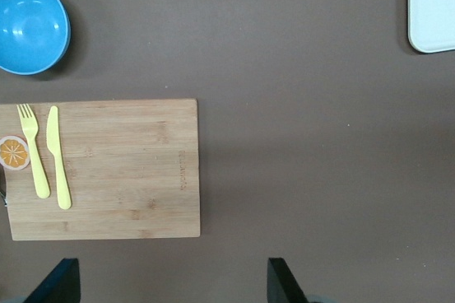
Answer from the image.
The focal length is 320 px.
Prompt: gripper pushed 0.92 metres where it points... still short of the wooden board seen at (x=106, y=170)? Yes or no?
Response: No

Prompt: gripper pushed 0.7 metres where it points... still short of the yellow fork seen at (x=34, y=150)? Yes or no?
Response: No

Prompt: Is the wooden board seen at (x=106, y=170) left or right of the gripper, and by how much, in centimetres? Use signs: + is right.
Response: -13.7

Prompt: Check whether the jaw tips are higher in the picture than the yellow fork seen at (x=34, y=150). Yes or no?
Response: No

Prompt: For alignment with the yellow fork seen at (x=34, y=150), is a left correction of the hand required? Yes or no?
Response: Yes

